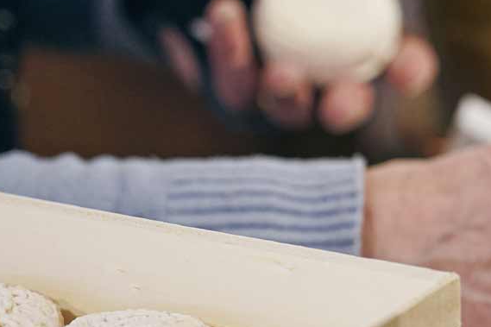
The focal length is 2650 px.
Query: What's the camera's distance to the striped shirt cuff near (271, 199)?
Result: 921 mm.
